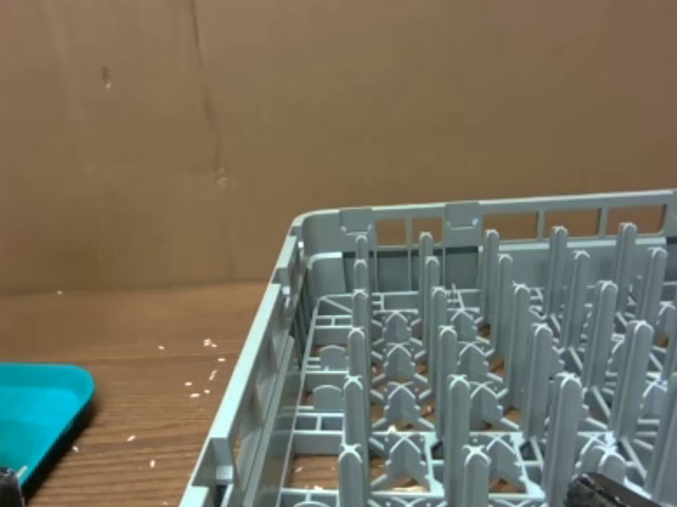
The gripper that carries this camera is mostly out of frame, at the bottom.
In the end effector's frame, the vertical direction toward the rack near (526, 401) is down.
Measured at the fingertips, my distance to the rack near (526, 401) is 288 millimeters.
